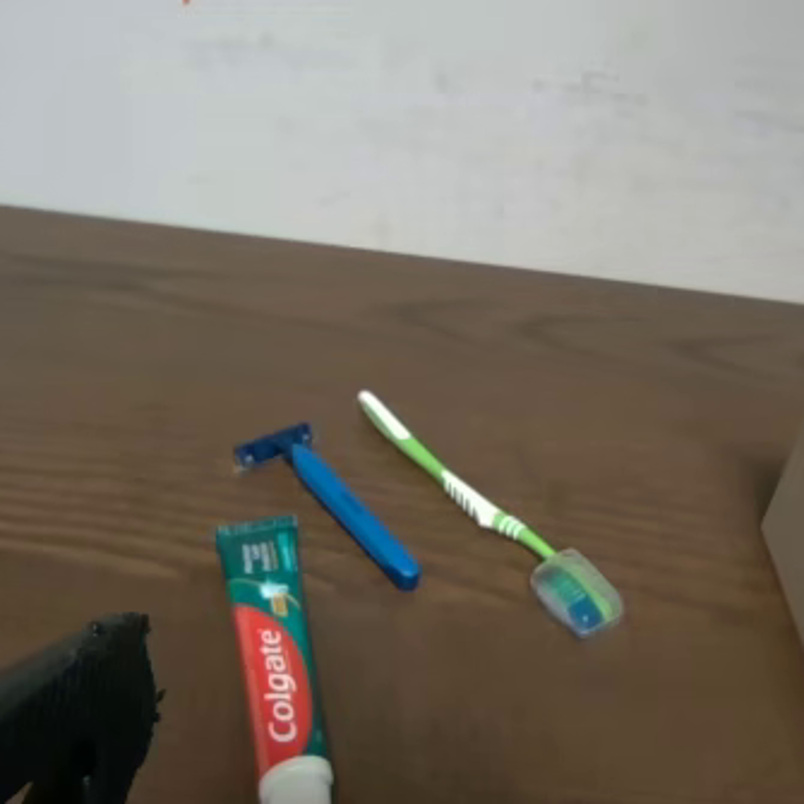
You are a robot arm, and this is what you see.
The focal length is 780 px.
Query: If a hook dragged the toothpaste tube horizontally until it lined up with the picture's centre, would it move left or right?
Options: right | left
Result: right
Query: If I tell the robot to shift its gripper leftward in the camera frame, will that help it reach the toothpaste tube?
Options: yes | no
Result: yes
